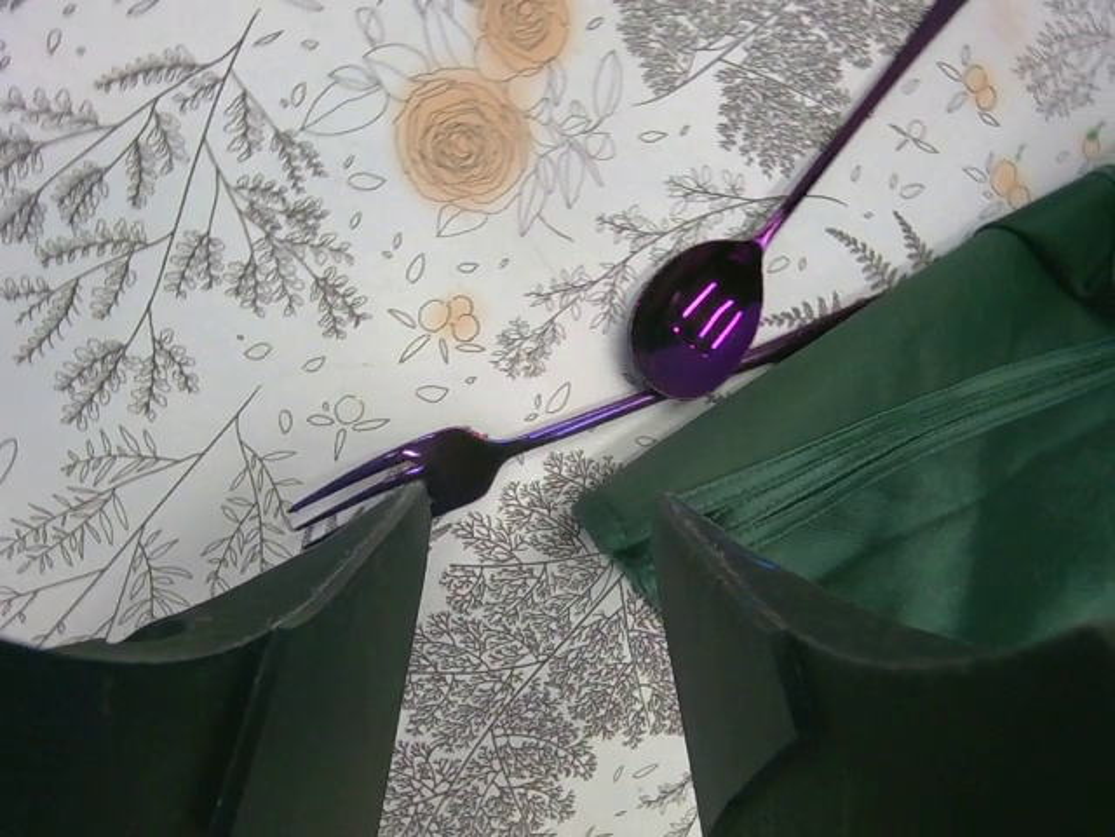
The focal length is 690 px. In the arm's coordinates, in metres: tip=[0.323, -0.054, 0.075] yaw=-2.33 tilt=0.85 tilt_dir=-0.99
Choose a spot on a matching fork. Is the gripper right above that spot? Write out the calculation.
Matching fork: at (459, 462)
Spot straight below the gripper: (489, 474)
Gap right in the picture ≈ -0.009 m
Gap up in the picture ≈ 0.004 m
Picture right, in the arm's axes = (cos(yaw), sin(yaw)) = (cos(-2.33), sin(-2.33)) = (-0.688, -0.725)
Picture up, in the arm's axes = (-sin(yaw), cos(yaw)) = (0.725, -0.688)
Move = gap right × picture right + gap up × picture up = -0.009 × (-0.688, -0.725) + 0.004 × (0.725, -0.688) = (0.009, 0.004) m
Goal = tip + move = (0.323, -0.054) + (0.009, 0.004) = (0.332, -0.050) m
Distance to move = √(0.009² + 0.004²) = 0.010 m
Lined up (within 0.02 m)? 0.010 < 0.02, so yes
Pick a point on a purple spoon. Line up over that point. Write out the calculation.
Purple spoon: at (694, 321)
Spot straight below the gripper: (489, 474)
Gap right in the picture ≈ 0.058 m
Gap up in the picture ≈ 0.046 m
Picture right, in the arm's axes = (cos(yaw), sin(yaw)) = (cos(-2.33), sin(-2.33)) = (-0.688, -0.725)
Picture up, in the arm's axes = (-sin(yaw), cos(yaw)) = (0.725, -0.688)
Move = gap right × picture right + gap up × picture up = 0.058 × (-0.688, -0.725) + 0.046 × (0.725, -0.688) = (-0.007, -0.074) m
Goal = tip + move = (0.323, -0.054) + (-0.007, -0.074) = (0.316, -0.128) m
Distance to move = √((-0.007)² + (-0.074)²) = 0.074 m
Lined up before the move (within 0.02 m)? 0.074 ≥ 0.02, so no
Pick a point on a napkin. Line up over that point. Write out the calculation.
Napkin: at (919, 462)
Spot straight below the gripper: (489, 474)
Gap right in the picture ≈ 0.153 m
Gap up in the picture ≈ 0.000 m
Picture right, in the arm's axes = (cos(yaw), sin(yaw)) = (cos(-2.33), sin(-2.33)) = (-0.688, -0.725)
Picture up, in the arm's axes = (-sin(yaw), cos(yaw)) = (0.725, -0.688)
Move = gap right × picture right + gap up × picture up = 0.153 × (-0.688, -0.725) + 0.000 × (0.725, -0.688) = (-0.105, -0.111) m
Goal = tip + move = (0.323, -0.054) + (-0.105, -0.111) = (0.218, -0.165) m
Distance to move = √((-0.105)² + (-0.111)²) = 0.153 m
Lined up before the move (within 0.02 m)? 0.153 ≥ 0.02, so no
